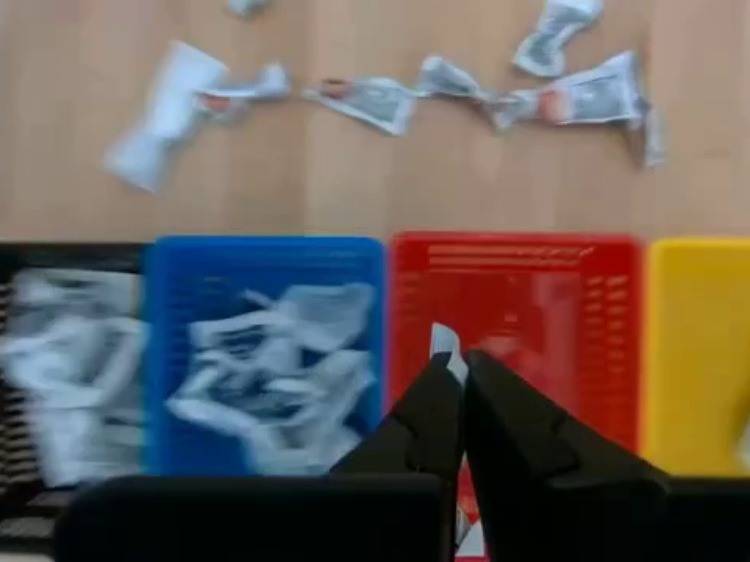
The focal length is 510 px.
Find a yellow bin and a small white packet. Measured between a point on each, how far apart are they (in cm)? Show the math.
Yellow bin: pixel (733, 288), depth ≈ 26.5 cm
Small white packet: pixel (375, 100), depth ≈ 28.3 cm
Offset in the image plane ≈ 21.7 cm
Depth offset = 28.3 − 26.5 = 1.8 cm
Distance = √(offset in the image plane² + depth offset²) = √(21.7² + 1.8²) = 21.8 cm
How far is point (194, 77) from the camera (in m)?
0.291
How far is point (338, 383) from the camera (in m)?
0.264
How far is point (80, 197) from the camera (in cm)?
29.9
